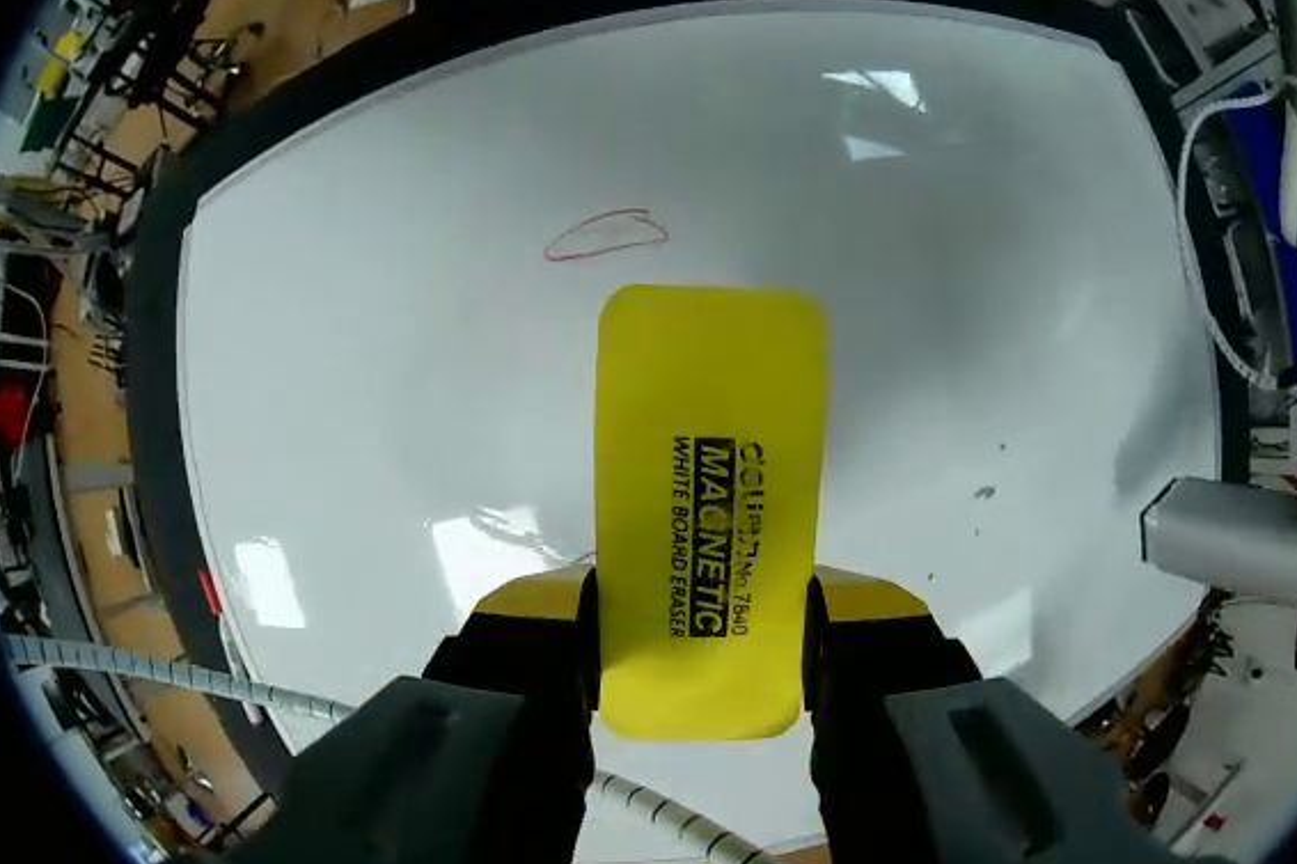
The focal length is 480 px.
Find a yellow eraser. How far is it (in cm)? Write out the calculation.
Location: (713, 374)
Endpoints: (596, 513), (816, 513)
Span in the image = 816 - 596 = 220 px
Real span ≈ 4.3 cm
Distance from the camera = focal length · real span / span in the image = 480 · 4.3 / 220 = 9.4 cm
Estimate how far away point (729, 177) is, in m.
0.242
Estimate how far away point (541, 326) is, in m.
0.233
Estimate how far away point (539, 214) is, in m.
0.237
